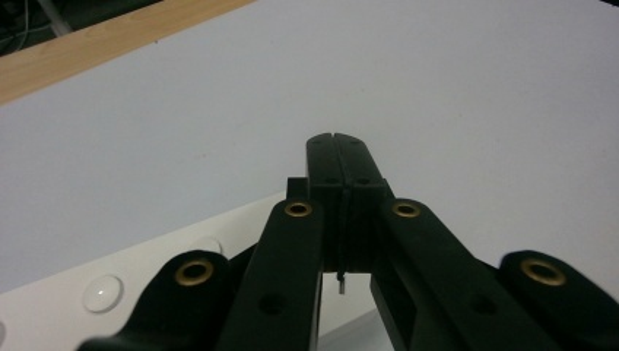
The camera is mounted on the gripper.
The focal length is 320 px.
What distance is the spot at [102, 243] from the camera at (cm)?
17.2

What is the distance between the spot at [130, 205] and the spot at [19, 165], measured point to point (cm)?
8.2

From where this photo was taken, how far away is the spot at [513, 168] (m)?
0.211

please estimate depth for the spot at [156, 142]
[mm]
214

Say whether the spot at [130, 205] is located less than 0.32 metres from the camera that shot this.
yes

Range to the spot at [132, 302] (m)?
0.127

